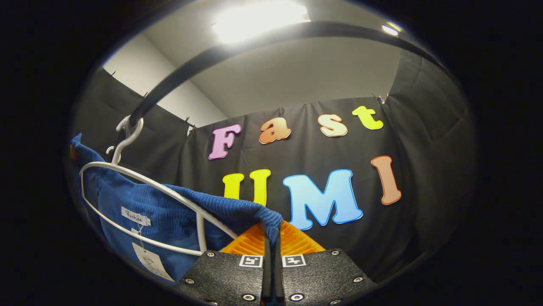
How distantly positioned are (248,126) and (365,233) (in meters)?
1.087

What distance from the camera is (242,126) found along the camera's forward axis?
106.2 cm

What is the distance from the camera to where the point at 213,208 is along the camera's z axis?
0.380 feet

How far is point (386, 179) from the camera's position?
1.507ft

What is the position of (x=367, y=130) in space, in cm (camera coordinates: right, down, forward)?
(56.7, -17.3, 66.0)

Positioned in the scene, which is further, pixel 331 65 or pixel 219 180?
pixel 331 65

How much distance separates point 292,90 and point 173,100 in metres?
2.102

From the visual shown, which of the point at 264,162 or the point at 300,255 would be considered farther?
the point at 264,162

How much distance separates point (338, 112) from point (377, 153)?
1.460 ft

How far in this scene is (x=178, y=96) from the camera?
1.657m

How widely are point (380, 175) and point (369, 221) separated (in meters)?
0.242

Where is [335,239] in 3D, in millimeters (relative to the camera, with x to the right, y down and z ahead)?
(258, 384, 412)

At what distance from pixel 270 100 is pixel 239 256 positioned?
2713 millimetres

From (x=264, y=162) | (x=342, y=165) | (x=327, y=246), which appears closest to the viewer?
(x=327, y=246)

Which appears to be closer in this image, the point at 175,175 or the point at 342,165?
the point at 342,165

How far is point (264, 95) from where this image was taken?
7.629 feet

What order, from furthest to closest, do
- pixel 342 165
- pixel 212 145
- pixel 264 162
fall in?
1. pixel 212 145
2. pixel 264 162
3. pixel 342 165

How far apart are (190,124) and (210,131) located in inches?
14.42

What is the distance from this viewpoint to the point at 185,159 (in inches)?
39.80

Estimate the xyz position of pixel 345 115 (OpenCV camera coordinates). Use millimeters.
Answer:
(500, -311, 794)

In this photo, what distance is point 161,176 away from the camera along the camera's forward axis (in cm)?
80.8

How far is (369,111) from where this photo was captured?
2.425 feet

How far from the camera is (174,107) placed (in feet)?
5.428
